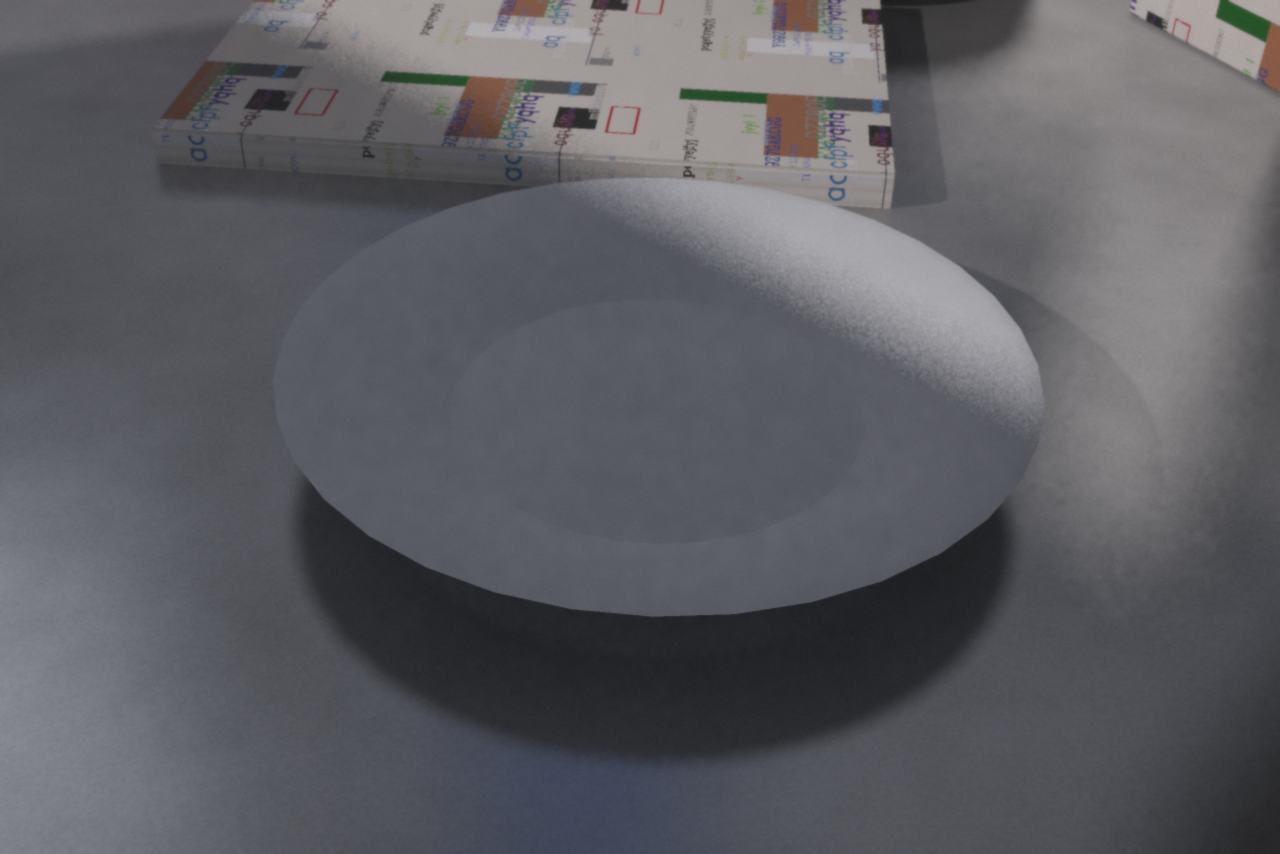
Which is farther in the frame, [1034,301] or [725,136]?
[725,136]

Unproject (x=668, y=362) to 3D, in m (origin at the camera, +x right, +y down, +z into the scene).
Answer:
(0.006, -0.013, 0.320)

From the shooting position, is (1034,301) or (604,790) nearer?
(604,790)

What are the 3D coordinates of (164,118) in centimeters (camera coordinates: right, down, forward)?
(-12.2, -7.9, 39.6)

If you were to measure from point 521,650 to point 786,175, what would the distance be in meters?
0.168

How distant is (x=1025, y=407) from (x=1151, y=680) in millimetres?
57

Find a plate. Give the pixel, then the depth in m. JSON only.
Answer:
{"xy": [658, 396], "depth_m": 0.310}

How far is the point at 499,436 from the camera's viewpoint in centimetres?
29.9

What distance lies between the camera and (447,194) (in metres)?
0.386

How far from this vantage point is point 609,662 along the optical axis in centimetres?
25.6

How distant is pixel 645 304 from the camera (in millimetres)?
338

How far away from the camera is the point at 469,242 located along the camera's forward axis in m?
0.339

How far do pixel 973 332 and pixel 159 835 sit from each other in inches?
7.11

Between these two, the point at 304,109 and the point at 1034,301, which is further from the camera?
the point at 304,109

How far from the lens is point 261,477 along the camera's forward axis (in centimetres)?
29.3

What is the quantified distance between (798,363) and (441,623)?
100 millimetres

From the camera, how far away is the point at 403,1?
18.23 inches

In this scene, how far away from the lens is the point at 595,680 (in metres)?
0.253
